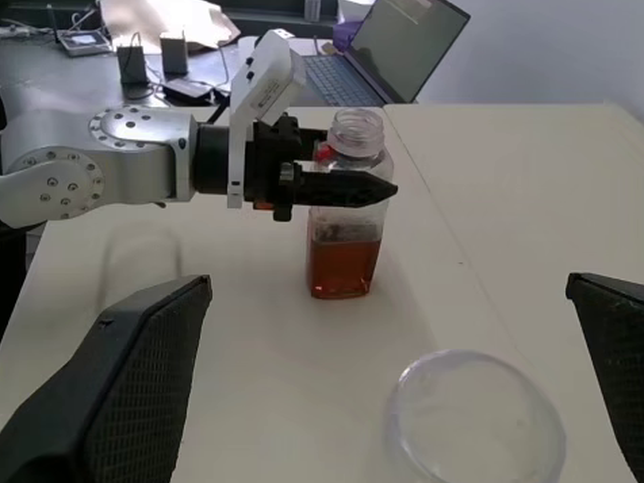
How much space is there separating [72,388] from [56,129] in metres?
0.32

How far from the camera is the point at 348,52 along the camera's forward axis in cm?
111.9

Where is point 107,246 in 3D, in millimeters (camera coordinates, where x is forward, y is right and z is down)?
(486, -193, 5)

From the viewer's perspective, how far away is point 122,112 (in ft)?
1.21

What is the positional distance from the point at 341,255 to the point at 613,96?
0.68 m

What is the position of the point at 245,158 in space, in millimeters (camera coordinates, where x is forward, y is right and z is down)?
(361, -51, -55)

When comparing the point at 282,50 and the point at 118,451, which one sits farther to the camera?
the point at 282,50

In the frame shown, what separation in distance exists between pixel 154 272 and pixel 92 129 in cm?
15.2

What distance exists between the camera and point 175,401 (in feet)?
0.27

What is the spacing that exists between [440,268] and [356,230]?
0.12 meters

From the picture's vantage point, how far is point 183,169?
36.4 cm

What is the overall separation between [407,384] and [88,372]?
0.464 ft

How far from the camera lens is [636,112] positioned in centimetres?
82.4

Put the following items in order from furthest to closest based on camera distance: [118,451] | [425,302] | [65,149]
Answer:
[425,302] → [65,149] → [118,451]

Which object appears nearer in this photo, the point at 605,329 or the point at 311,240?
the point at 605,329

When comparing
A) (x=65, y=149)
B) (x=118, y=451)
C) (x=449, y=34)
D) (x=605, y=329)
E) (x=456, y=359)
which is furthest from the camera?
(x=449, y=34)

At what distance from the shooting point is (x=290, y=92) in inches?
13.21

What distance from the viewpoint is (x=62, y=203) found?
0.35 metres

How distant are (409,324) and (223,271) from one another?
0.17 metres

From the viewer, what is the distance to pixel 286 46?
0.33 m

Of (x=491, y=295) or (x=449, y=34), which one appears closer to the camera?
(x=491, y=295)

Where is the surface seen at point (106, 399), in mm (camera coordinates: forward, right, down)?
(62, -25, 18)

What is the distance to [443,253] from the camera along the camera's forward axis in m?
0.52
